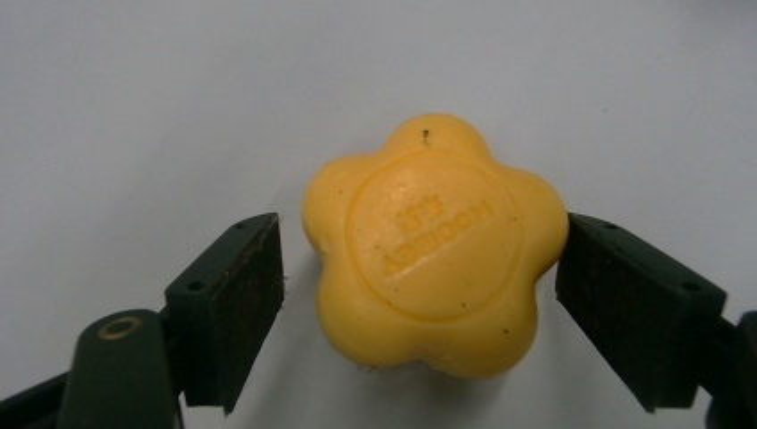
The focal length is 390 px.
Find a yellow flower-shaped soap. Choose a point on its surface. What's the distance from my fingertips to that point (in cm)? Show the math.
Where the fingertips would meet: at (411, 240), depth ≈ 11.4 cm
Yellow flower-shaped soap: at (438, 226), depth ≈ 8.5 cm
Ahead = object depth − fingertip depth = 8.5 − 11.4 = -2.9 cm
Right of the fingertips ≈ 0.3 cm
Down from the fingertips ≈ -0.5 cm
Straight-line distance = √(ahead² + right² + down²) = √((-2.9)² + 0.3² + (-0.5)²) = 3.0 cm
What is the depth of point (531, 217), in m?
0.086
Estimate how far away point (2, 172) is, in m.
0.136
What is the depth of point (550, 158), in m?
0.125
